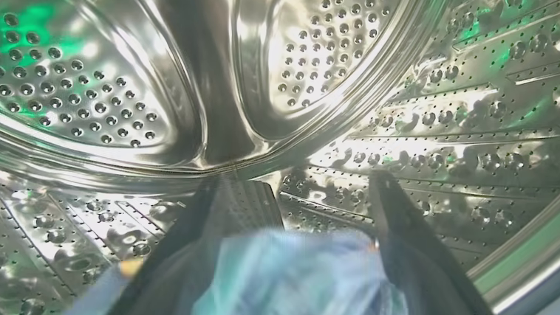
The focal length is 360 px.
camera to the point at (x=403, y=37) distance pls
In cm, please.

35.9 cm.

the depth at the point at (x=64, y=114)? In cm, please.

35.8 cm.

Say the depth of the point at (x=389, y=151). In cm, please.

34.9 cm.

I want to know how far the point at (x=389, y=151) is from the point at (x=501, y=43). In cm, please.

13.6 cm.

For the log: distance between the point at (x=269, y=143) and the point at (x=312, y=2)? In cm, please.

16.3 cm.

